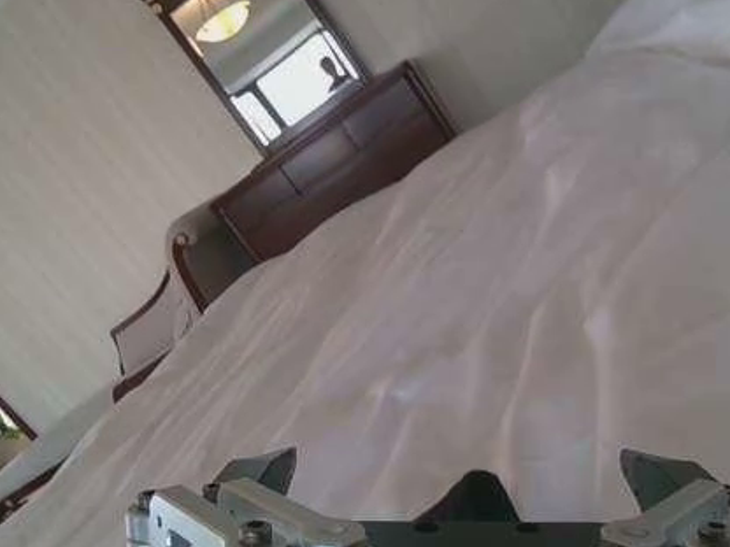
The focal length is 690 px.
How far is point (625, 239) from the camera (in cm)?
48.3
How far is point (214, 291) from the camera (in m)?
3.260
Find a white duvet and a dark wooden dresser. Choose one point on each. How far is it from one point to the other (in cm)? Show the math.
White duvet: pixel (713, 255), depth ≈ 37.8 cm
Dark wooden dresser: pixel (390, 125), depth ≈ 309.6 cm
Gap in the image plane ≈ 85.1 cm
Depth gap = 309.6 - 37.8 = 271.8 cm
Straight-line distance = √(gap in the image plane² + depth gap²) = √(85.1² + 271.8²) = 284.8 cm
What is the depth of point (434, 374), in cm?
50.8
